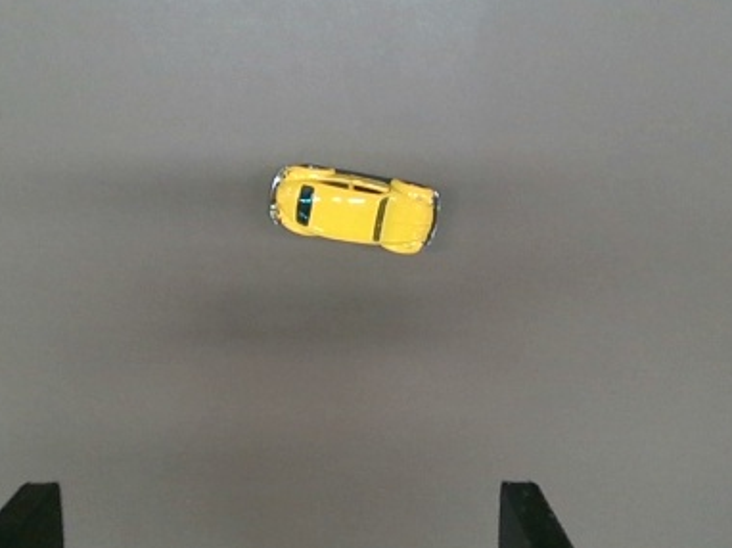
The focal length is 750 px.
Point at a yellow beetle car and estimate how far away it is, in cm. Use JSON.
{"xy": [334, 204], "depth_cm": 48.1}
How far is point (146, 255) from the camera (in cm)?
52.1
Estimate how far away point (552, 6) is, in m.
0.481
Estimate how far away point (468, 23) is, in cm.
48.4
